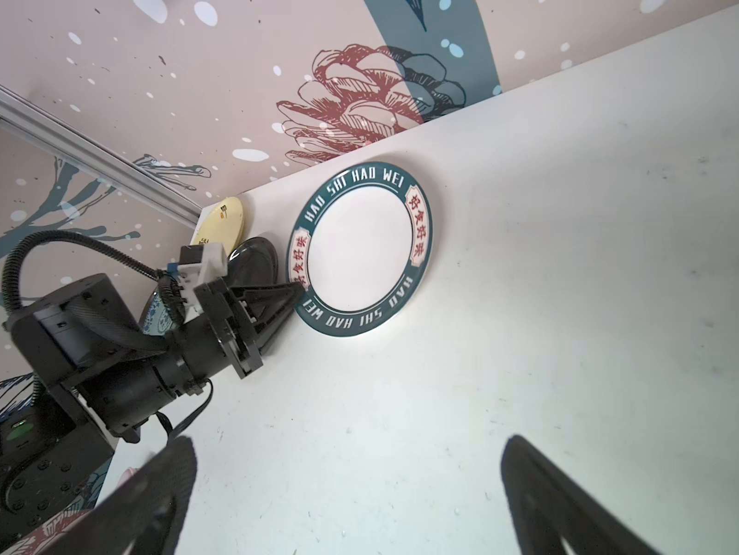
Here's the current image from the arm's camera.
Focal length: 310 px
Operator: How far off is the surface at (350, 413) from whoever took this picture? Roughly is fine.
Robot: I'd say 0.29 metres.
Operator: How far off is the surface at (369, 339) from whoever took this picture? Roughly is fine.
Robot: I'd say 0.30 metres.
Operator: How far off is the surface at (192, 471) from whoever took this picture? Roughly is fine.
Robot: I'd say 0.09 metres.
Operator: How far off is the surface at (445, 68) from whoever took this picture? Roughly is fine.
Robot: I'd say 0.32 metres.
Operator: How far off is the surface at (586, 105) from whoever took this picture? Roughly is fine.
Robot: I'd say 0.27 metres.
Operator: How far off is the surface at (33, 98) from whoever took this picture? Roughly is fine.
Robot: I'd say 0.44 metres.
